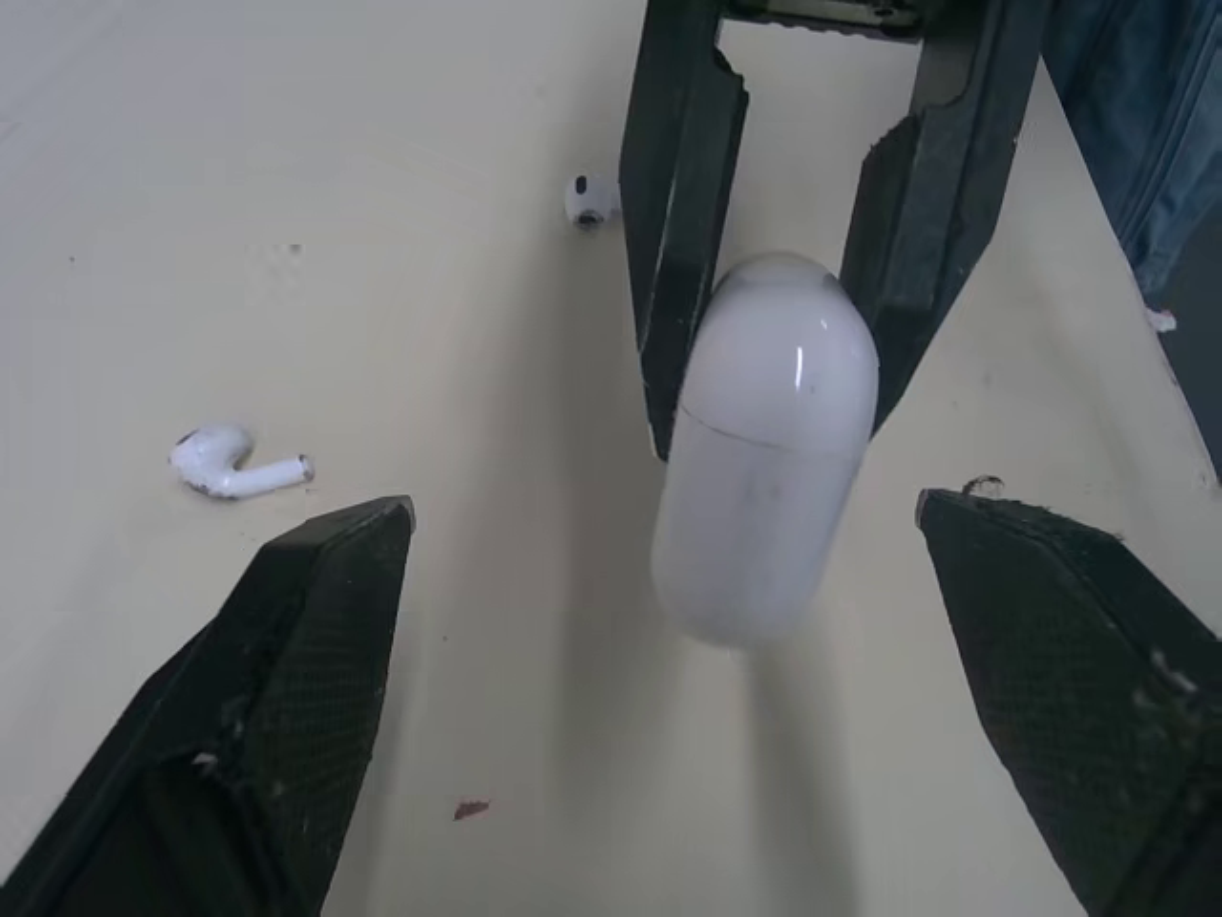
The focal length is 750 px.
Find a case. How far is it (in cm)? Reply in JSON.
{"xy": [764, 449], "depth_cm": 7.5}
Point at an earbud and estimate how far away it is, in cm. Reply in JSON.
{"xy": [216, 470], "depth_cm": 17.1}
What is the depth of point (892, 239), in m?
0.087
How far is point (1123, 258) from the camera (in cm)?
22.6
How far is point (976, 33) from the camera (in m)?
0.091
